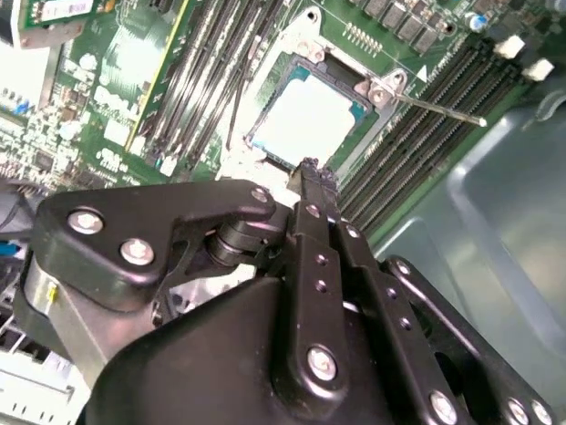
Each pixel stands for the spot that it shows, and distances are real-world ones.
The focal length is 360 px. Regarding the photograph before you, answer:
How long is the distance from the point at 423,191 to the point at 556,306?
0.109 metres

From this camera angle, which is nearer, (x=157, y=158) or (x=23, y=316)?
(x=23, y=316)

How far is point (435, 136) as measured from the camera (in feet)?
0.684

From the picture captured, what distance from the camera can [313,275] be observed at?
0.278 feet

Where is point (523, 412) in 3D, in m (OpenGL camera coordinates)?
(0.053, -0.044, -0.079)

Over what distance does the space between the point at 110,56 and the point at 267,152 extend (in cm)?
10.0

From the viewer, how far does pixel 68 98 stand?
0.209 m

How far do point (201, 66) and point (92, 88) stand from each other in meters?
0.068

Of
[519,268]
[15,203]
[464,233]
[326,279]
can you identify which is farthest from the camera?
[15,203]

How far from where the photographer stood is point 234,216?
0.103m

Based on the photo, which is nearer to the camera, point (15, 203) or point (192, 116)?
point (192, 116)

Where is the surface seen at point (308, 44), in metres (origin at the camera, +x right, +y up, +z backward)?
(0.013, 0.085, -0.183)

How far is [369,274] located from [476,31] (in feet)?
0.482

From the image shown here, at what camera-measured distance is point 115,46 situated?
0.192 m

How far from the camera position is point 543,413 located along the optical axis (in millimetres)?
83

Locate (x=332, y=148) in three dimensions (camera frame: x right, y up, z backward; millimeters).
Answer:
(28, 37, -209)

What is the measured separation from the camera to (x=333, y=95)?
7.63 inches

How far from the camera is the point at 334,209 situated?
13.9cm

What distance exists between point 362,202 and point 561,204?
0.351 ft

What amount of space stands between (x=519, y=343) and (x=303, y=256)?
105mm

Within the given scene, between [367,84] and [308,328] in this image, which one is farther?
[367,84]

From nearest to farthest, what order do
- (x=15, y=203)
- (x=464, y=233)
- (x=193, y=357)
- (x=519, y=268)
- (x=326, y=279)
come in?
(x=193, y=357) < (x=326, y=279) < (x=519, y=268) < (x=464, y=233) < (x=15, y=203)

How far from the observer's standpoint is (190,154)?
219 mm
